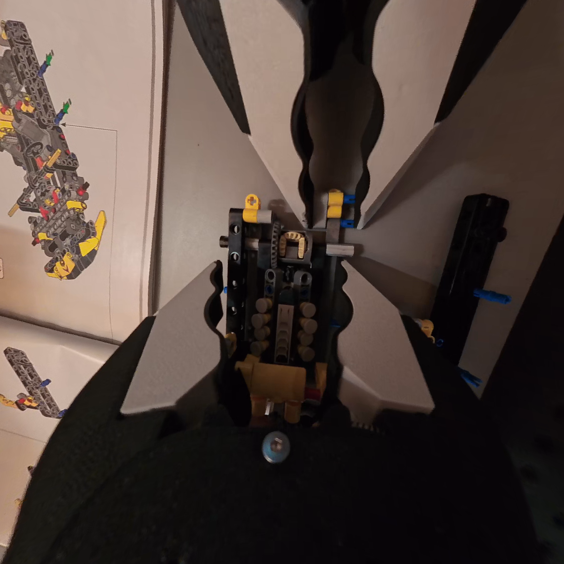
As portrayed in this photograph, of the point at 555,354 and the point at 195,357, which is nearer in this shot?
the point at 195,357

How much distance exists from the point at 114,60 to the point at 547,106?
0.251 metres

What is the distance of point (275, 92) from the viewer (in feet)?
0.279

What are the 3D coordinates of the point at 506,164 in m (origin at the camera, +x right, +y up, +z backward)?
(0.125, 0.066, -0.132)

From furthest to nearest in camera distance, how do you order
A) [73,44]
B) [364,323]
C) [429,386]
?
[73,44], [364,323], [429,386]

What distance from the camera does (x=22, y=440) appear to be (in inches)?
8.31

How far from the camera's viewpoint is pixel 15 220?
0.177m

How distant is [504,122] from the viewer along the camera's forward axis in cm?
12.8

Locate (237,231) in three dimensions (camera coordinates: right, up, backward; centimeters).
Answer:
(-2.6, 2.9, -13.7)

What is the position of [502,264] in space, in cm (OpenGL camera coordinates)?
(13.1, 1.1, -14.1)

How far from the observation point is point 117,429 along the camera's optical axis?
0.056 m

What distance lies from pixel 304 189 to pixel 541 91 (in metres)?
0.135

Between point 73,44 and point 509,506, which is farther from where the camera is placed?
point 73,44

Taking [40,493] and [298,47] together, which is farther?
[298,47]

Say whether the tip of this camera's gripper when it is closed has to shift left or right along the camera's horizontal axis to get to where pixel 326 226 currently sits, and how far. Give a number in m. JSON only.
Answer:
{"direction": "right", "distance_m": 0.027}

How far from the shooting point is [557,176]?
0.129 metres

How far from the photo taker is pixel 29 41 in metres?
0.154

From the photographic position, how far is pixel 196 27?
74mm

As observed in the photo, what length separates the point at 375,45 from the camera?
0.070 metres

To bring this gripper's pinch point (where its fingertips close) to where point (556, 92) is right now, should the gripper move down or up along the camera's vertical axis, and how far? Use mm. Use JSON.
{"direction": "up", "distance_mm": 84}

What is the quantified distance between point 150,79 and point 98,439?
7.60 inches

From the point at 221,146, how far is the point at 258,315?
0.111 meters

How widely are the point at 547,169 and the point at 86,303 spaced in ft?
1.014

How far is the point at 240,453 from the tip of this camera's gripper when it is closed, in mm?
116

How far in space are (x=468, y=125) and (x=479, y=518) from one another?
17.1 cm

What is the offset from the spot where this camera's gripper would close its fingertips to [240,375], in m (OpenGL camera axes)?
(-0.017, -0.054, 0.052)

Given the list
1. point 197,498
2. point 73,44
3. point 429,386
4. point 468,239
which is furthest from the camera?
point 73,44
